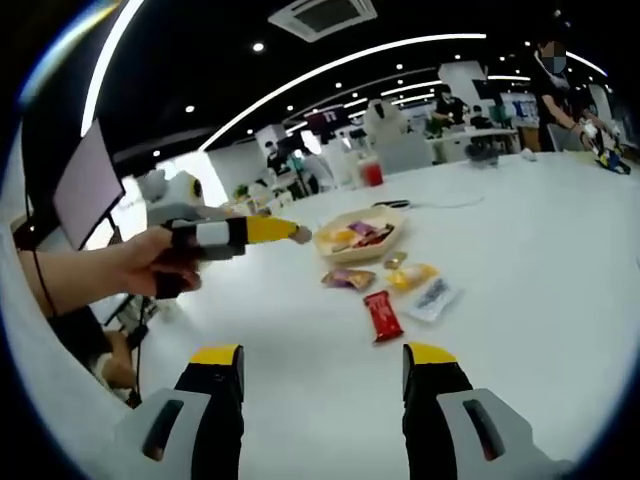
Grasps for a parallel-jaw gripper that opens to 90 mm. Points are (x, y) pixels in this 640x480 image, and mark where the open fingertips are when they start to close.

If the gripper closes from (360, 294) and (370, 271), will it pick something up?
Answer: Yes

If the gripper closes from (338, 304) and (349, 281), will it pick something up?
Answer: No

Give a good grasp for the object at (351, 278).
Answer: [[345, 296], [370, 267]]

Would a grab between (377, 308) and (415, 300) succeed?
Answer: No

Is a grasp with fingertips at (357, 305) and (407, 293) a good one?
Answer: No

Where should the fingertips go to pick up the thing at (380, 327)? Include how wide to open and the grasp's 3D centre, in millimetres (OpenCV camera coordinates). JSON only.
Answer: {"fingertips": [[364, 321], [400, 308]], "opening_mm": 47, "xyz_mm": [72, 83, 244]}

